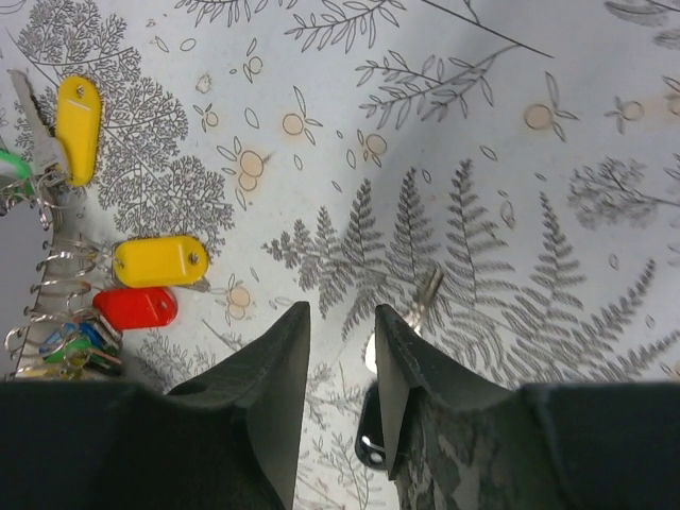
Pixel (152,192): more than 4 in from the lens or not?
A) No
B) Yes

B) Yes

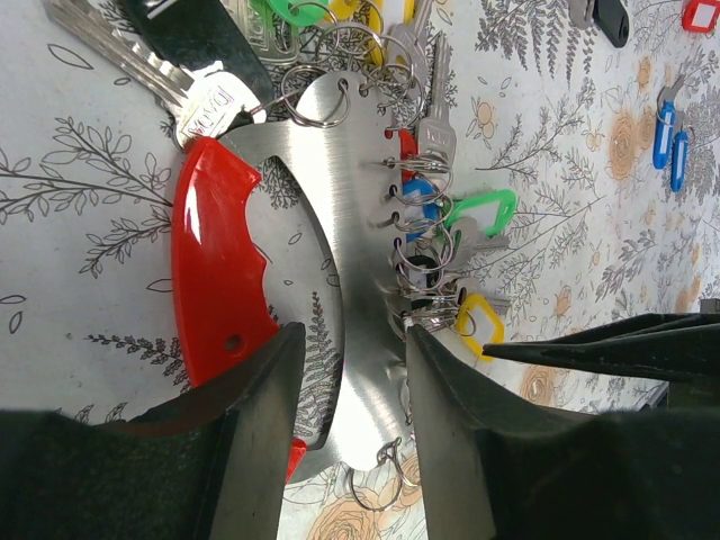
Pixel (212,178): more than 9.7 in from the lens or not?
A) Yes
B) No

B) No

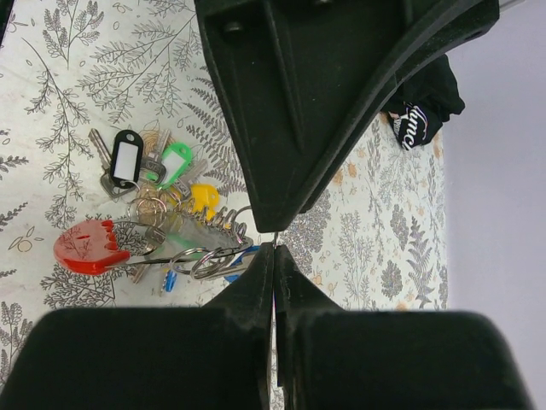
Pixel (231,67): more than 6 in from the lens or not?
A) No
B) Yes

A) No

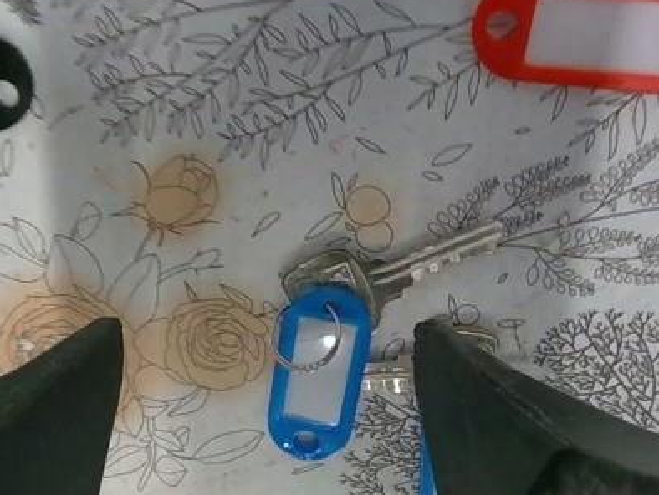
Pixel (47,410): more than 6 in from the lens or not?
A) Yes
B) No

B) No

